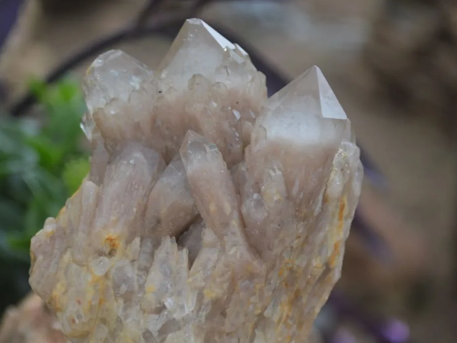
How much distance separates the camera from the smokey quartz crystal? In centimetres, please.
Around 35.1 centimetres.
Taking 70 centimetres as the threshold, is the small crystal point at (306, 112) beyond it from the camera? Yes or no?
no
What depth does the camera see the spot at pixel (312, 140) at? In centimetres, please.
Roughly 33.5 centimetres from the viewpoint.
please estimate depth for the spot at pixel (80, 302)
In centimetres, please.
Looks like 33.9 centimetres.
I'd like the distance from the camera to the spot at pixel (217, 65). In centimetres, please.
The spot at pixel (217, 65) sits about 34.6 centimetres away.
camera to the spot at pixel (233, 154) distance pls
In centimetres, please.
I'd say 35.0 centimetres.
